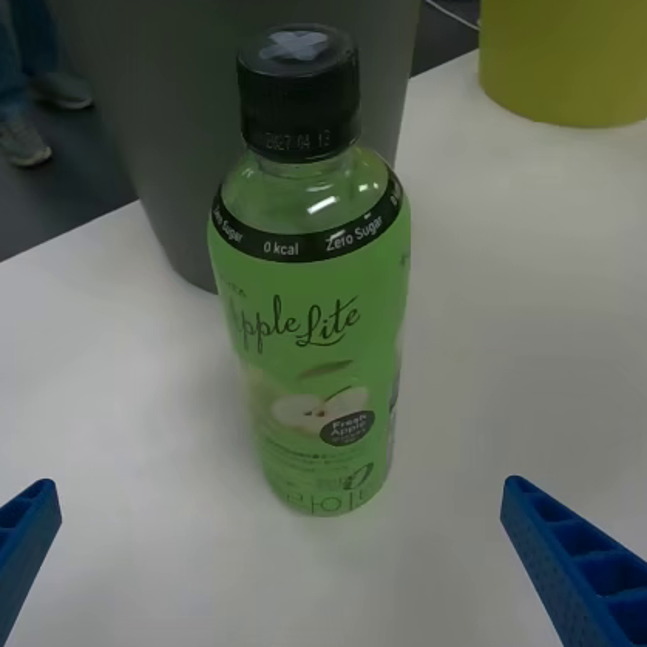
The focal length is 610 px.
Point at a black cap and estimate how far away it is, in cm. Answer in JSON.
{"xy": [291, 91], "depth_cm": 14.0}
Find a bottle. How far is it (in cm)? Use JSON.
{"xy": [309, 252], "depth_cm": 16.2}
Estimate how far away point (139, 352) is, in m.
0.357
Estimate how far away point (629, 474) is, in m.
0.280
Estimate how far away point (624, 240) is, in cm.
38.1
